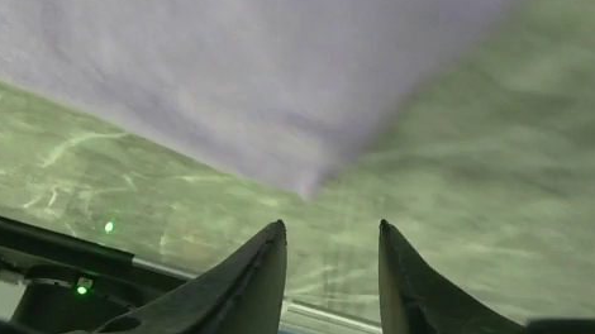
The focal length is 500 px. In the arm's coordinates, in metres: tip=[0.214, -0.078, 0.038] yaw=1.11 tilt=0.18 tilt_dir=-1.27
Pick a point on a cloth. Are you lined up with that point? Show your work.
Cloth: at (246, 18)
Going straight down, the gripper lands at: (342, 160)
Error right in the image ≈ -0.021 m
Error up in the image ≈ 0.056 m
Image right, in the arm's axes = (cos(yaw), sin(yaw)) = (cos(1.11), sin(1.11)) = (0.445, 0.896)
Image up, in the arm's axes = (-sin(yaw), cos(yaw)) = (-0.896, 0.445)
Move = error right * image right + error up * image up = -0.021 * (0.445, 0.896) + 0.056 * (-0.896, 0.445) = (-0.060, 0.006) m
Target = tip + move = (0.214, -0.078) + (-0.060, 0.006) = (0.154, -0.072) m
Distance to move = sqrt((-0.060)^2 + 0.006^2) = 0.060 m
Lined up (within 0.02 m)? 0.060 >= 0.02, so no
